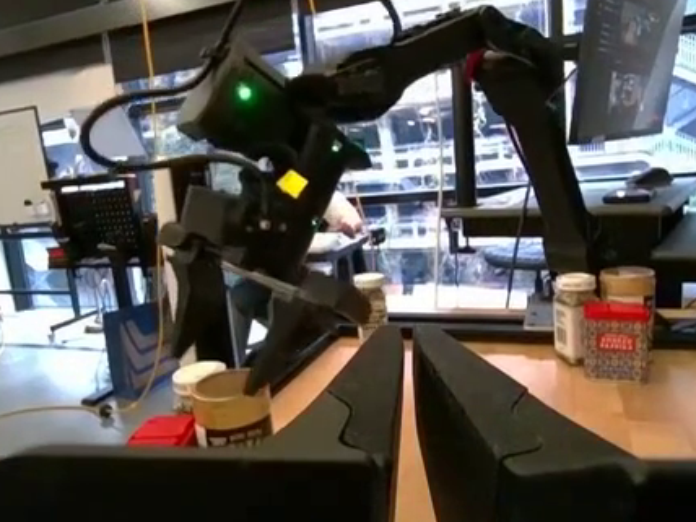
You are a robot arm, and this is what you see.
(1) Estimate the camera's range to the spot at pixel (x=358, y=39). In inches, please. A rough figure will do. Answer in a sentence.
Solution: From the lens, the spot at pixel (x=358, y=39) is about 129 inches away.
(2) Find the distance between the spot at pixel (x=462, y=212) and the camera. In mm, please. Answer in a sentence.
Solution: The range from the camera to the spot at pixel (x=462, y=212) is 1162 millimeters.
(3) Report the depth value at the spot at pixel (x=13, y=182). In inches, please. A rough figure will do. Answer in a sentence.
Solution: The spot at pixel (x=13, y=182) lies at roughly 135 inches from the camera.
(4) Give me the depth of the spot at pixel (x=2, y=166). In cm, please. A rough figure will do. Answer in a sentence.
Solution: From where the picture was taken, the spot at pixel (x=2, y=166) is about 342 centimeters away.
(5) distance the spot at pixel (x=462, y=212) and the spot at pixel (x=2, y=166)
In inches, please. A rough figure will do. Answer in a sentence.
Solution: The actual distance between the spot at pixel (x=462, y=212) and the spot at pixel (x=2, y=166) is close to 135 inches.
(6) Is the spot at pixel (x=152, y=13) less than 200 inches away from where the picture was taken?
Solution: yes
